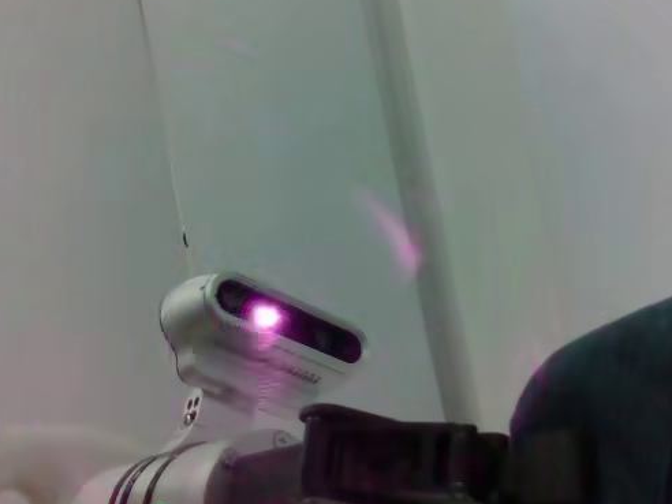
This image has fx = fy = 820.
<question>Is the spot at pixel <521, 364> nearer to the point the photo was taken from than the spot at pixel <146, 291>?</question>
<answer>yep</answer>
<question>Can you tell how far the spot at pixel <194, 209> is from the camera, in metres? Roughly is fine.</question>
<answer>1.4</answer>
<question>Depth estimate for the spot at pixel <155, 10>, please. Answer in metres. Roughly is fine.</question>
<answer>1.4</answer>
